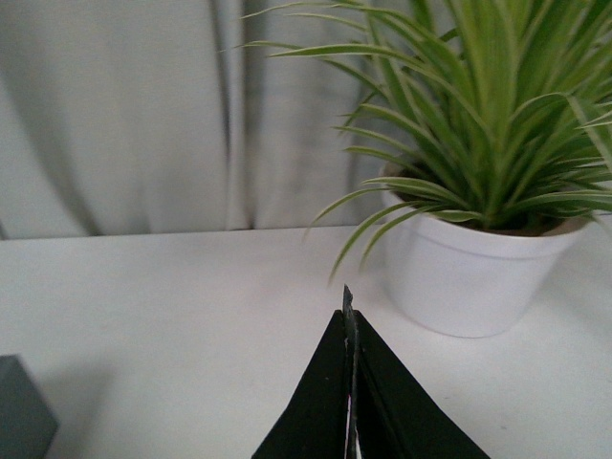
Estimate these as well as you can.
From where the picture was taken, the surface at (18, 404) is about 9.5 in away.
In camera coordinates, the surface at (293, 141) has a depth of 17.9 in.
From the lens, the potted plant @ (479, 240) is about 11.2 in away.
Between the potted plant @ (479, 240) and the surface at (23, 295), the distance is 18.4 in.
